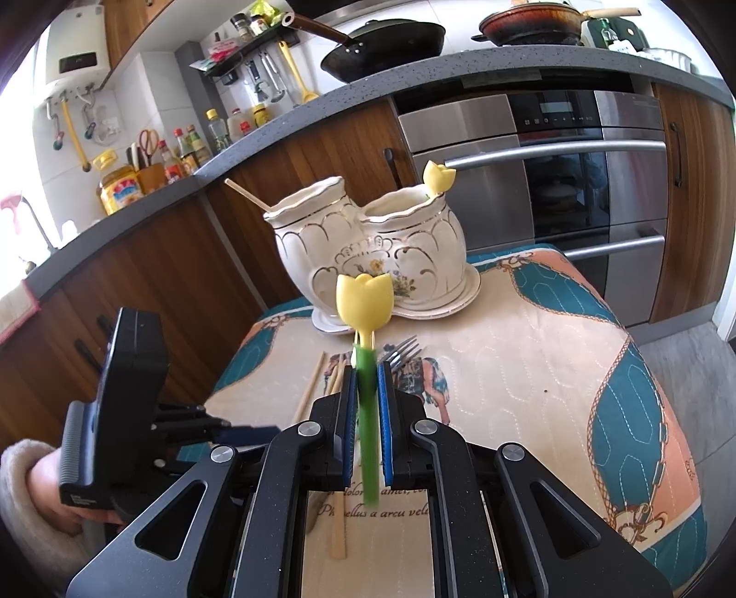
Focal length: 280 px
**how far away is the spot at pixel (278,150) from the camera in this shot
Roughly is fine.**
48 cm

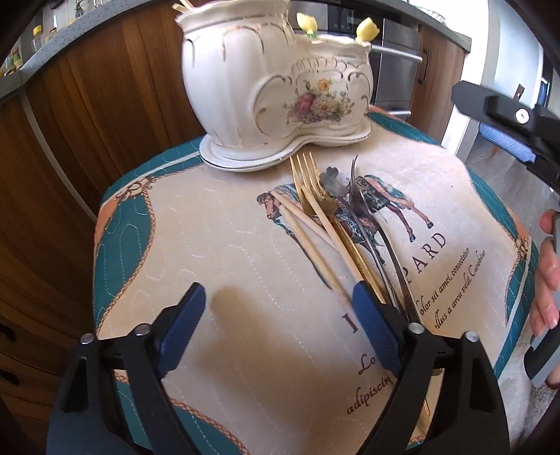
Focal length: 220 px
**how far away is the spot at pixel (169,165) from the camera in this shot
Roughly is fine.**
21 cm

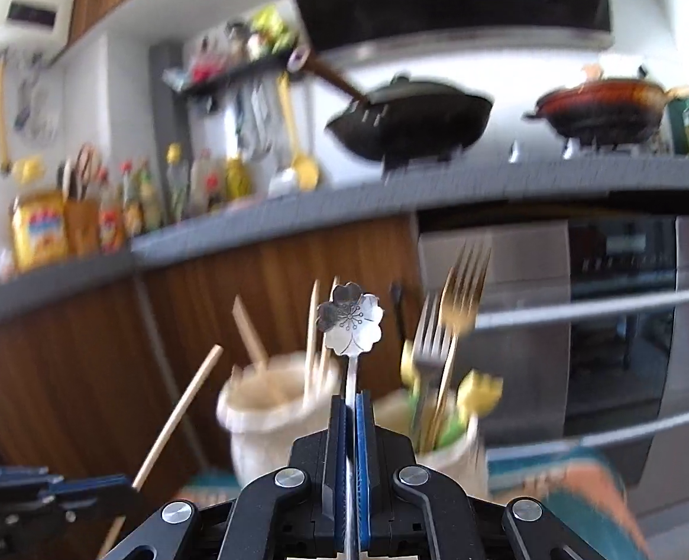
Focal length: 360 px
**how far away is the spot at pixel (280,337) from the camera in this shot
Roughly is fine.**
53 cm

